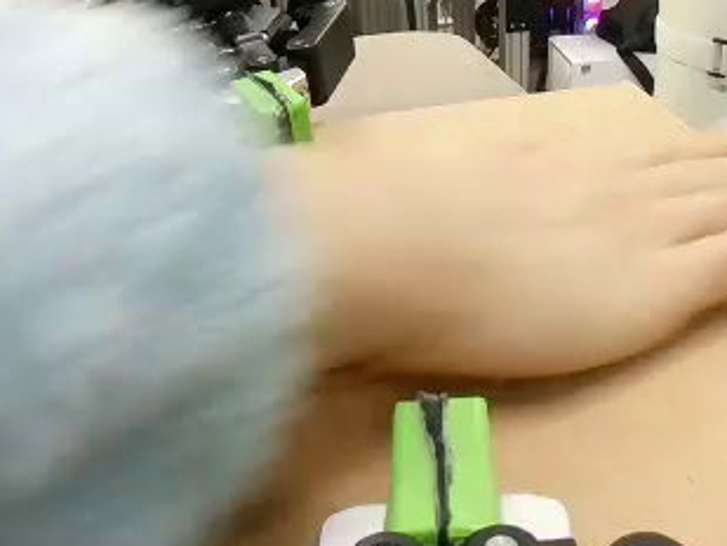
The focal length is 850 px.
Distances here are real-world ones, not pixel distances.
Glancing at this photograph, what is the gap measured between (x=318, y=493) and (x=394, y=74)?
0.580 m

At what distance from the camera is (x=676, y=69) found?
2.186 feet

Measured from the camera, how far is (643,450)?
6.46 inches

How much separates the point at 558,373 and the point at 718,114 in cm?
55.5

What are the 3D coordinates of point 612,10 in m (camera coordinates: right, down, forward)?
(0.683, -0.711, 2.186)

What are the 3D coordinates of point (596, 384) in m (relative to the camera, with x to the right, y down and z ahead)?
(0.054, 0.026, 0.191)

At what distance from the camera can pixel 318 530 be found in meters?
0.154

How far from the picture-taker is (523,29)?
2195 millimetres

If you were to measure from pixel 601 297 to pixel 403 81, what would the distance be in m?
0.524

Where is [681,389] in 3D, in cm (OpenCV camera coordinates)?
(7.3, 2.8, 18.6)

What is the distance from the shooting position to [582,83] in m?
2.016

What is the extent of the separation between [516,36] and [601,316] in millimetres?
2135

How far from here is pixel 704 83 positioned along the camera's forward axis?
65.2 centimetres

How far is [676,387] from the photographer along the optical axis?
7.38 inches

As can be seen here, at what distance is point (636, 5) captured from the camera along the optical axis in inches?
84.67

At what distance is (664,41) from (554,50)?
150.7 centimetres

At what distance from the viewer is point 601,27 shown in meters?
2.237
